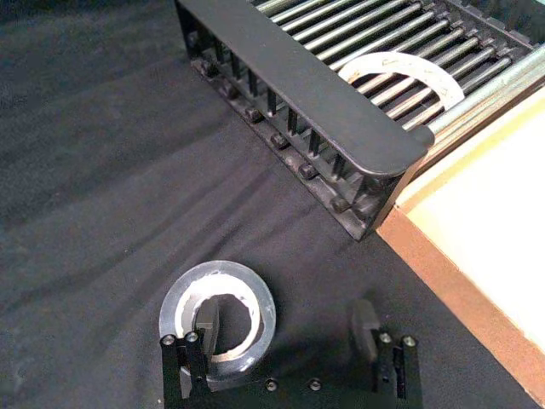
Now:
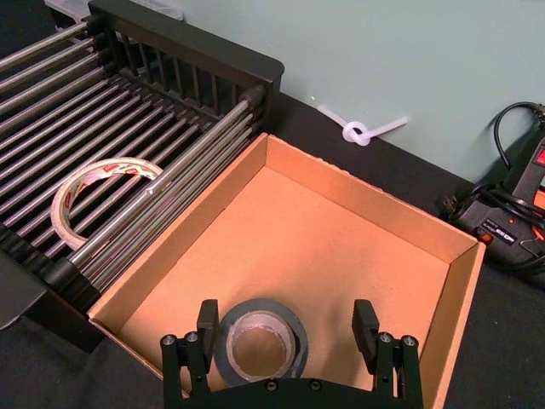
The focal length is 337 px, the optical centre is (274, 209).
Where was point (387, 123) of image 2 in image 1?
out of view
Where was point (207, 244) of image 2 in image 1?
[484, 170]
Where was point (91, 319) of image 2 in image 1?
[397, 206]
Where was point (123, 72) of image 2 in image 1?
out of view
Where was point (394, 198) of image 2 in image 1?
out of view
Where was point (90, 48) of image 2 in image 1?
out of view
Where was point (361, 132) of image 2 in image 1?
out of view
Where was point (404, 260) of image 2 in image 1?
out of view
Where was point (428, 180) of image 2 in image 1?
out of view
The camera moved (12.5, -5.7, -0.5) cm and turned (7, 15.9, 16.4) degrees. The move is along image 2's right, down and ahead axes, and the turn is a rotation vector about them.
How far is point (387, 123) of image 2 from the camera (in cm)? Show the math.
Match in image 1: out of view, so can't triangulate
Estimated depth ≈ 34.1 cm
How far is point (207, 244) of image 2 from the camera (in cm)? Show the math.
Match in image 1: (484, 170)
Lens distortion: small
Without the rotation = (484, 170) rotated by (-7, -15.9, -16.4) degrees = (359, 175)
Disparity in x = 359 - 207 = 152 px
Pixels from centre = 359 - 274 = 85 px
Depth = (focal length * move right - pixels from centre * move ahead) / disparity = (337 * 12.5 - 85 * (-0.5)) / 152 = (4212.5 - (-42.5)) / 152 = 4255 / 152 = 28.0 cm
